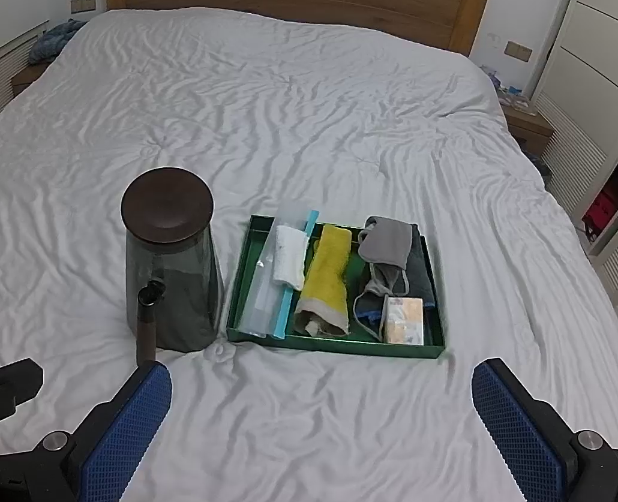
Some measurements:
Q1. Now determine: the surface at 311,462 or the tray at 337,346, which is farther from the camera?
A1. the tray at 337,346

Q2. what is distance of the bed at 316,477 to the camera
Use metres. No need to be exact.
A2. 0.36 m

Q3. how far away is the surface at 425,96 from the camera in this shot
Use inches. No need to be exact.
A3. 43 in

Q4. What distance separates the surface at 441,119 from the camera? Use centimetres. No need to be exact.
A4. 103 cm

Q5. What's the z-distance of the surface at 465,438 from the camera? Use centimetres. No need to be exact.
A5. 40 cm

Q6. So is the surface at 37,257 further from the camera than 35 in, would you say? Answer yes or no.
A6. no

